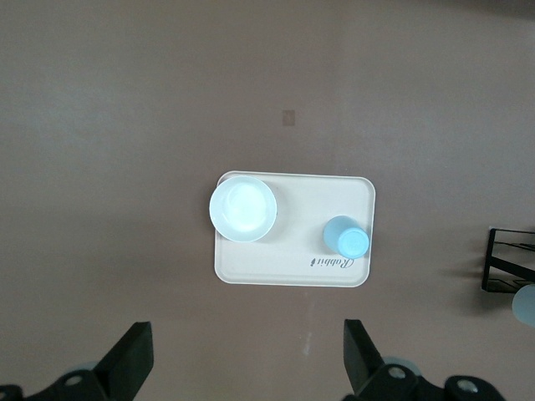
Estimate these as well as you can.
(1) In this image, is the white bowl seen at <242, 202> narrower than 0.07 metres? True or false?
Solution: false
